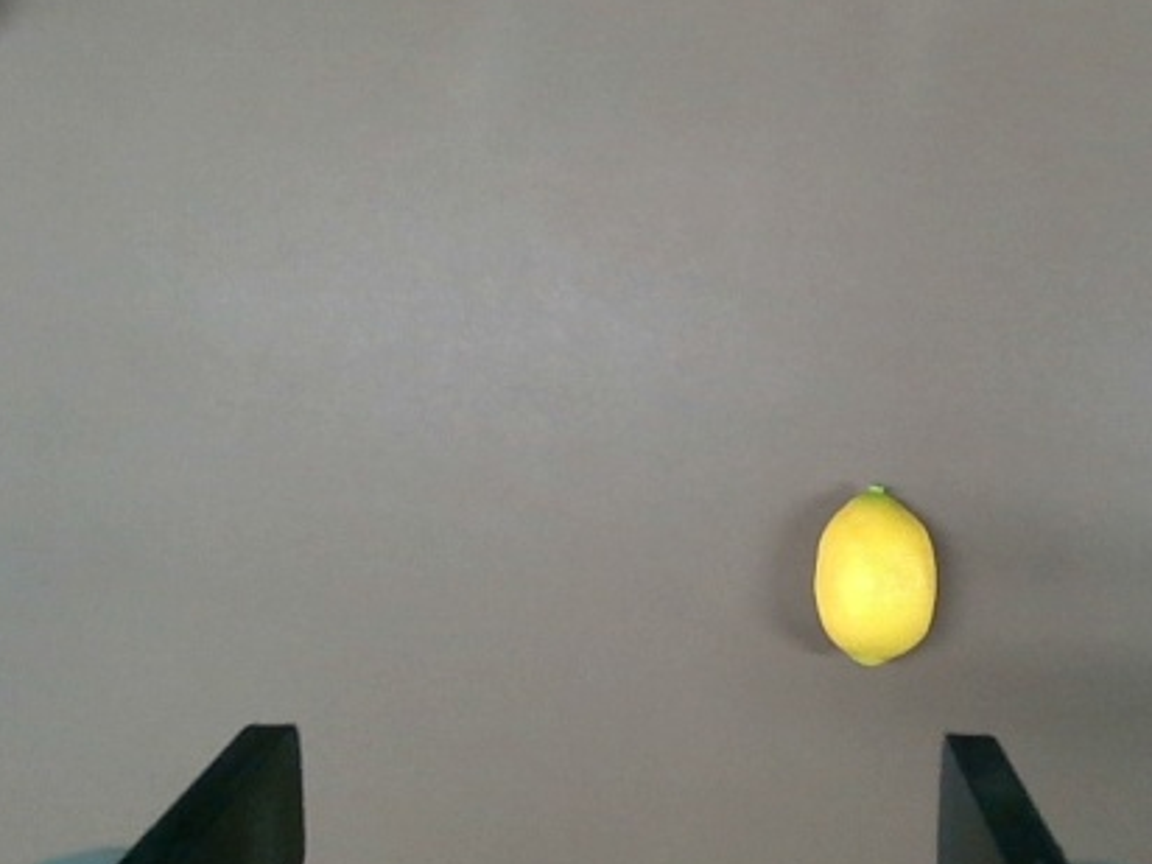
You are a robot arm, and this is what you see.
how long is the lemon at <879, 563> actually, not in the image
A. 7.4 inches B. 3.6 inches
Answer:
B. 3.6 inches
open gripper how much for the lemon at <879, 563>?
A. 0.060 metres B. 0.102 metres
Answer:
A. 0.060 metres
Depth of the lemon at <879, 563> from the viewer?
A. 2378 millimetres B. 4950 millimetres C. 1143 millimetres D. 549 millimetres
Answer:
D. 549 millimetres
